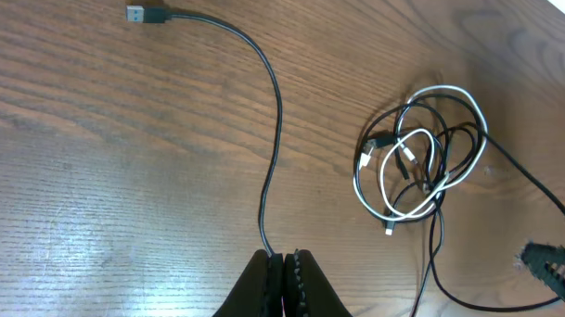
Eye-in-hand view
nearest pick (the point at (300, 290), the point at (42, 272)): The point at (300, 290).
range the point at (300, 290) to the point at (42, 272): 27.8 centimetres.
camera-to-point at (41, 226) distance: 24.4 centimetres.
the point at (354, 37) camera range: 35.1 centimetres.
